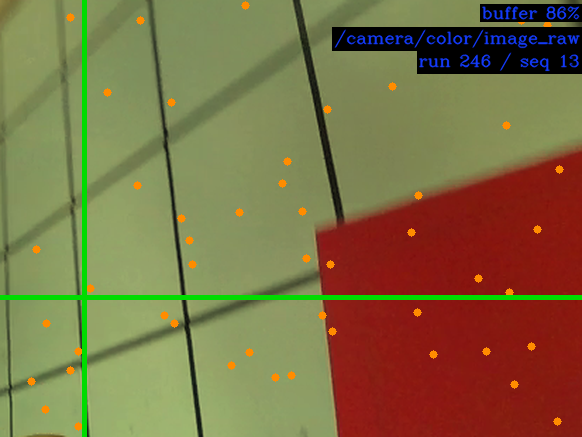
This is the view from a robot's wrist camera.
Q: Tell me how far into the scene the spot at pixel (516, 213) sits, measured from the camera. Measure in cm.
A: 17.1 cm.
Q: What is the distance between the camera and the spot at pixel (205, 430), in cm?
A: 25.1 cm.
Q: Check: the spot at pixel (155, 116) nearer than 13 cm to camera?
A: No.
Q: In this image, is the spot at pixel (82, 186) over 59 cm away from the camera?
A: No.
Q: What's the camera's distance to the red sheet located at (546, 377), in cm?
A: 15.7 cm.
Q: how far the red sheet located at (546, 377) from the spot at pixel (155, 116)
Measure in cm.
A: 23.8 cm.
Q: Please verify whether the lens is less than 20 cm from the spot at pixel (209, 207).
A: No.
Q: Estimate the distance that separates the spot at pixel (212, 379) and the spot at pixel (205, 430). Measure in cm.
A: 2.3 cm.
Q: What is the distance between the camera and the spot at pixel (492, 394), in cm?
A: 16.6 cm.
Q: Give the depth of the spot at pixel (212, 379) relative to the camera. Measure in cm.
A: 25.3 cm.
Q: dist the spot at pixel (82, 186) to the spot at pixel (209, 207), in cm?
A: 12.6 cm.
